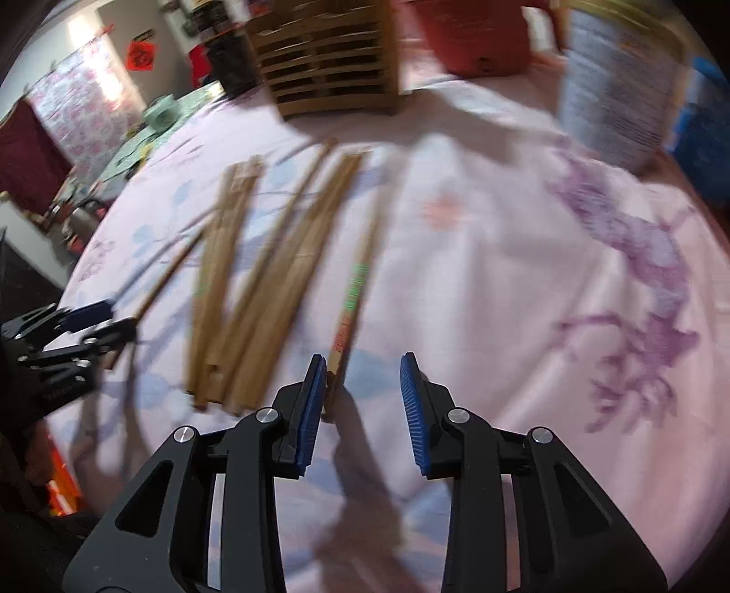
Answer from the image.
please estimate depth for pixel (x=518, y=357)
Reply in plain English.
It's 11.8 cm away.
Quick check: how far is pixel (x=518, y=357) from pixel (x=460, y=258)? Reply in plain English.
Somewhere around 6.2 cm.
Can you measure pixel (x=498, y=303) to pixel (x=326, y=54)? Reply in plain English.
25.8 cm or so.
Can you see whether pixel (x=260, y=306) or pixel (x=508, y=393) is farther from the camera? Reply in plain English.
Pixel (x=260, y=306) lies farther out.
What's the spatial distance between pixel (x=508, y=393) and pixel (x=164, y=339)? Reply in plain English.
21.2 cm
Find the depth of pixel (x=164, y=339). Reply in plain English.
About 15.7 cm.
